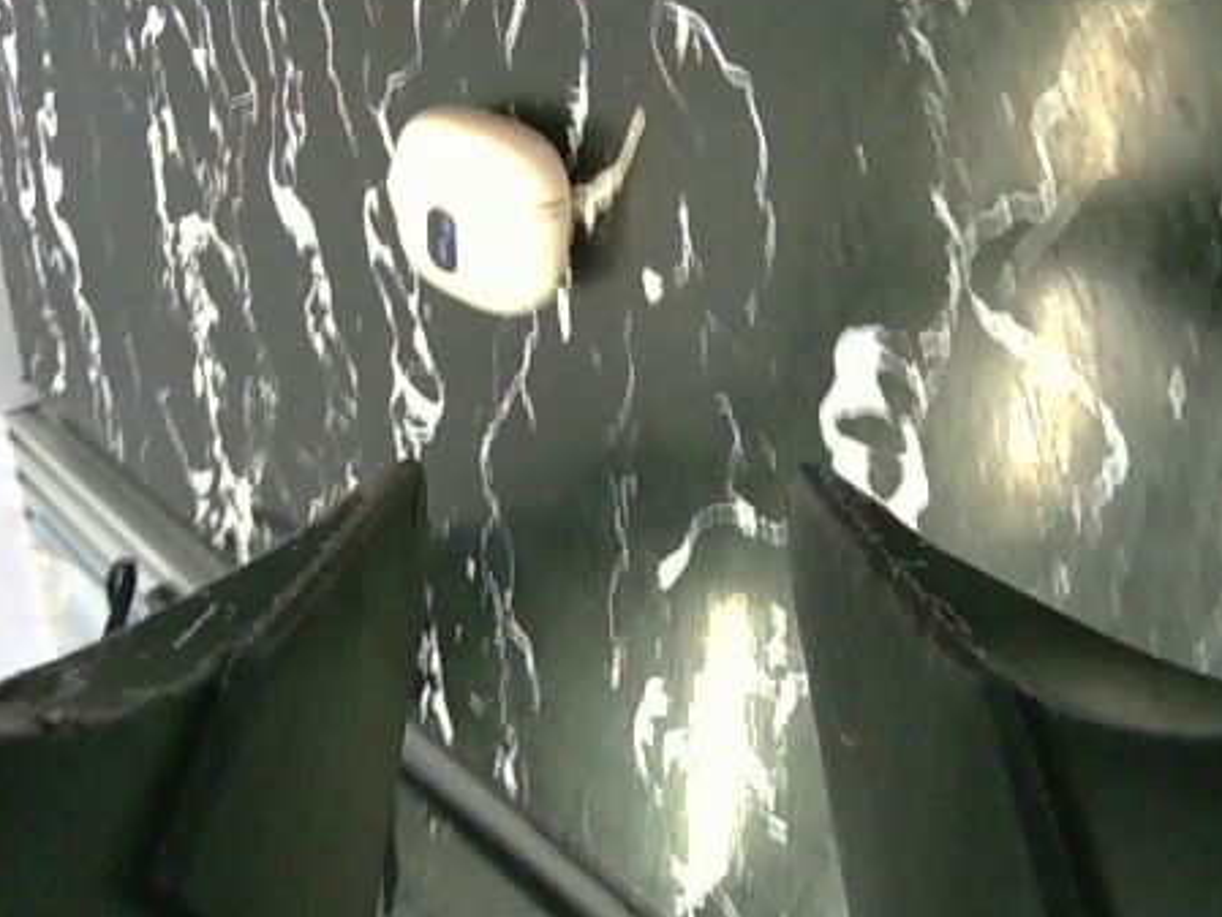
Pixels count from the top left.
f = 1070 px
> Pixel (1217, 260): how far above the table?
Its height is 0.0 inches.
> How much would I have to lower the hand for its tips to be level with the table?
The tips are 3.3 inches up.
